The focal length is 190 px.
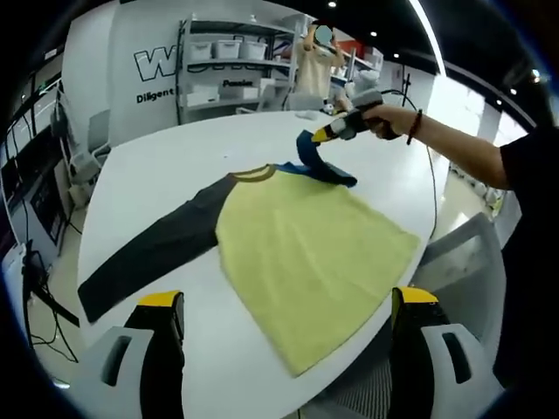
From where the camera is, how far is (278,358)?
17.2 centimetres

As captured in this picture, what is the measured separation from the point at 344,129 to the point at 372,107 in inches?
2.92

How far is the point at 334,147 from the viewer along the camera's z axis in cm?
72.1

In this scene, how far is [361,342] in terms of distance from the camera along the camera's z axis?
19.0 centimetres

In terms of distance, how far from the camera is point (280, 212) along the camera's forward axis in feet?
1.222

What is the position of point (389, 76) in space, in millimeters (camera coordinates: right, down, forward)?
(2983, -3769, 3588)

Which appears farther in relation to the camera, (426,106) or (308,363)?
(426,106)

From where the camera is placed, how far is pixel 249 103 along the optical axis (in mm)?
2212

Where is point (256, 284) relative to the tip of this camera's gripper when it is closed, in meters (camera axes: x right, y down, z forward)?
(-0.037, 0.057, 0.127)

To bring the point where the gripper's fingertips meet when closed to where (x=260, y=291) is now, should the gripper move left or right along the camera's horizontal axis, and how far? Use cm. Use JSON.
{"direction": "left", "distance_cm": 3.0}

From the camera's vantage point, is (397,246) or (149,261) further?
(397,246)

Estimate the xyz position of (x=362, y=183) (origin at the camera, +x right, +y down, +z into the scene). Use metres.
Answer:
(0.232, -0.076, 0.512)

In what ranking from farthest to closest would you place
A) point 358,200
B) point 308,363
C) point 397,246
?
1. point 358,200
2. point 397,246
3. point 308,363

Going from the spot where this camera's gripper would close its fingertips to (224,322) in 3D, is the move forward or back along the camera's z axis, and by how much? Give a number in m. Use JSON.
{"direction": "forward", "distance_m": 0.077}

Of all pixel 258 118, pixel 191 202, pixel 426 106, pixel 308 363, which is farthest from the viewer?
pixel 426 106

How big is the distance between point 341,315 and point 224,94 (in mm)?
2949

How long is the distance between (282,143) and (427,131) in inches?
21.06

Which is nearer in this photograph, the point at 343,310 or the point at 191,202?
the point at 343,310

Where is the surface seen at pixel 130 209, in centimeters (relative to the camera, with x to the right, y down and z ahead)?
(-36.4, -0.1, 33.0)

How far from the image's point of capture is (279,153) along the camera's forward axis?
607 millimetres

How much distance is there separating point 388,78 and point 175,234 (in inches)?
231.23

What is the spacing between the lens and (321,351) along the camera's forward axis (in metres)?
0.181

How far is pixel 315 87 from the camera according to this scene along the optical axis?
150.5cm

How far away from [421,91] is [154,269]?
244.13 inches

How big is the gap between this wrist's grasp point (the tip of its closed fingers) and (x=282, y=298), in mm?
135

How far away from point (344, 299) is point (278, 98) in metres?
2.509

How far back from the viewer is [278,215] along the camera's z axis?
0.365 m
